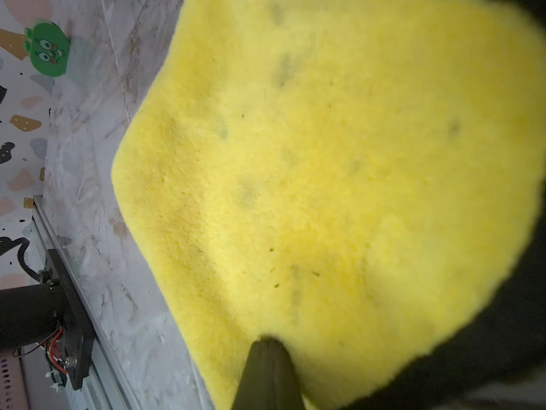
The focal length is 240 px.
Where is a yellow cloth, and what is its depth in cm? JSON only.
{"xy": [330, 166], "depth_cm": 7.3}
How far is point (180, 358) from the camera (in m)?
0.150
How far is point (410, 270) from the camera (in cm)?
6.2
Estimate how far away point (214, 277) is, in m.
0.096
